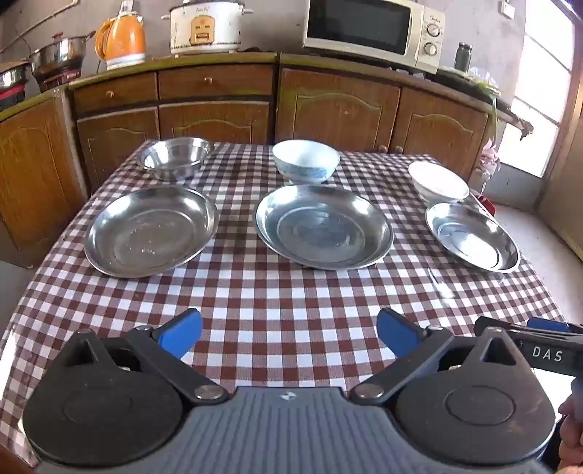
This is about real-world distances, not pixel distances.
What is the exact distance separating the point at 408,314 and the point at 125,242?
0.42m

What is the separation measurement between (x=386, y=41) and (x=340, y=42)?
0.15 m

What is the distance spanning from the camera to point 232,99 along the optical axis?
740 millimetres

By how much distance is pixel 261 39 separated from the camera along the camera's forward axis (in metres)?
0.95

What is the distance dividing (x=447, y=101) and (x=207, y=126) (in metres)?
0.80

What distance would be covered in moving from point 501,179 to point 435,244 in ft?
5.97

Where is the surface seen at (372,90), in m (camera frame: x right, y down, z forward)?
(0.253, -0.482, 0.702)

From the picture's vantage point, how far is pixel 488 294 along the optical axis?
345 mm

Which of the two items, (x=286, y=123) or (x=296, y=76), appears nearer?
(x=296, y=76)

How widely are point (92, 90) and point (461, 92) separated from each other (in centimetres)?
126.9

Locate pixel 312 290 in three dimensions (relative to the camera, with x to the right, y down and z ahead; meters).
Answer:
(0.027, 0.052, 0.335)

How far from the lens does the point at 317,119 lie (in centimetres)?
77.2

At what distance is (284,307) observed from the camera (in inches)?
12.40

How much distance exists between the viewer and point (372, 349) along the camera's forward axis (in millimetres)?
275

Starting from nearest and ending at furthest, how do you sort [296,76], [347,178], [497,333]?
[497,333], [347,178], [296,76]

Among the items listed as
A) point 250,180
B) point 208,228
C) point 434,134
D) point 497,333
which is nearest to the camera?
point 497,333

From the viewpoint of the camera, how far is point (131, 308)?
28.6 centimetres

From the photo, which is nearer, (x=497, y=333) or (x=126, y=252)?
(x=497, y=333)

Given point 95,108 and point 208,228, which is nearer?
point 208,228

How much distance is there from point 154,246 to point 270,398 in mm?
368

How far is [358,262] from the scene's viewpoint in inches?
14.24

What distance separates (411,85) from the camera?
679 millimetres

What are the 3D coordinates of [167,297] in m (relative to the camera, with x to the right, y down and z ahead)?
(-0.151, 0.060, 0.307)
